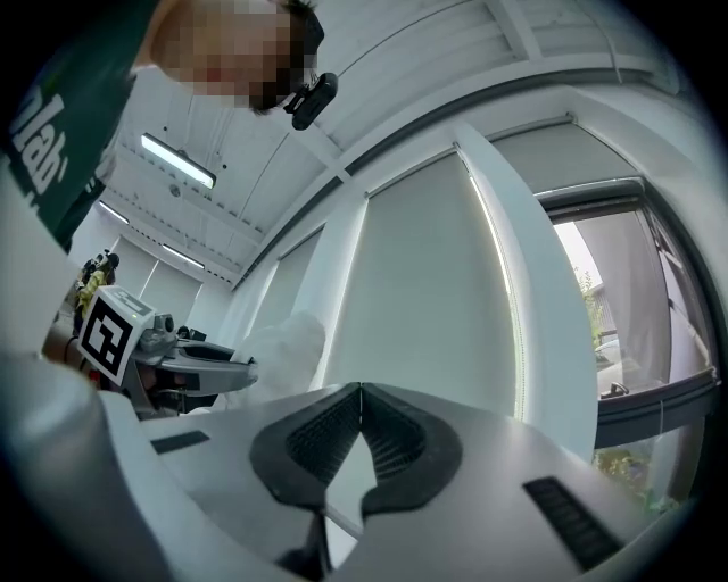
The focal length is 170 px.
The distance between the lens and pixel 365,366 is 64 cm.
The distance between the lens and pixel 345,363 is 71 cm.
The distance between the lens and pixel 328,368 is 76 cm.
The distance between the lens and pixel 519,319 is 35 cm.
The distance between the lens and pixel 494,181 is 39 cm.
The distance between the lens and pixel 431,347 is 51 cm.
